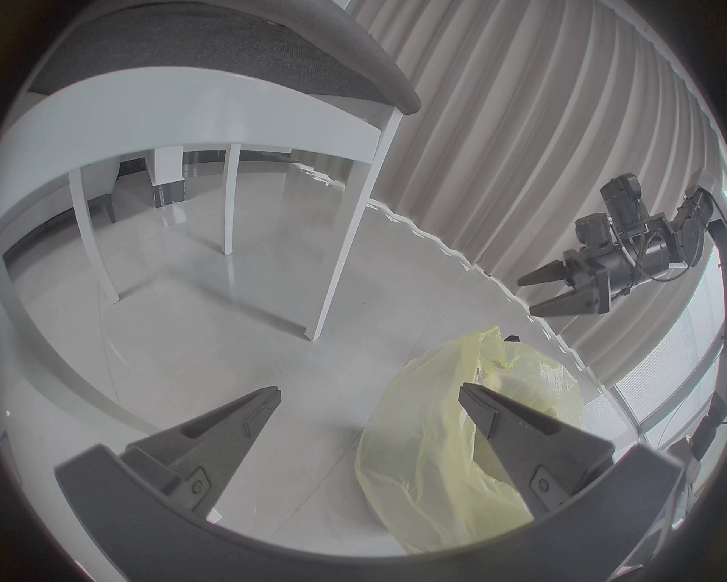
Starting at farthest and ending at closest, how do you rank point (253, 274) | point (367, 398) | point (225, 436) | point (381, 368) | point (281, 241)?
point (281, 241), point (253, 274), point (381, 368), point (367, 398), point (225, 436)

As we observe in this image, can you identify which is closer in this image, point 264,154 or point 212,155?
point 212,155

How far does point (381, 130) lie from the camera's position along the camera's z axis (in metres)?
0.174

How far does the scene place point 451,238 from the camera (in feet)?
3.956

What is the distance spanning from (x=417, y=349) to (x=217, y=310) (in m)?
0.504

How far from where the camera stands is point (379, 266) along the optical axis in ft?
2.495

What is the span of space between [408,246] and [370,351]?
726mm

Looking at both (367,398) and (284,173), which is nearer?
(367,398)

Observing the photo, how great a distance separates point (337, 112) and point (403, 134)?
137.9cm

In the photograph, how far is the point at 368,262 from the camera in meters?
0.749

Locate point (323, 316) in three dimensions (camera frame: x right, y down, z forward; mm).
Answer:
(-81, 45, 377)

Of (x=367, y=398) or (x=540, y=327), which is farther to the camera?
(x=540, y=327)

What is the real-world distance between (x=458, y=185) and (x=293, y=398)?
1352 millimetres

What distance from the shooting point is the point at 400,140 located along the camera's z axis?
1.113 meters

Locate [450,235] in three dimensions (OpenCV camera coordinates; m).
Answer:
(0.567, -0.381, 1.210)

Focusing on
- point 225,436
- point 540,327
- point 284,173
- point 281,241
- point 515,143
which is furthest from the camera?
point 284,173

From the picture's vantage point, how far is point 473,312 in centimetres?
77.8

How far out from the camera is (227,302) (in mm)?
396

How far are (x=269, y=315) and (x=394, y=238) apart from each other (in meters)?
0.797

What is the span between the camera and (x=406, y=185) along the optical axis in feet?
3.919

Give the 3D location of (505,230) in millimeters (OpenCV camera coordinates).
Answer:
(869, -389, 1024)

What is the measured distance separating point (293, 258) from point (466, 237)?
3.580 ft

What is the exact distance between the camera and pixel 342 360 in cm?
40.8
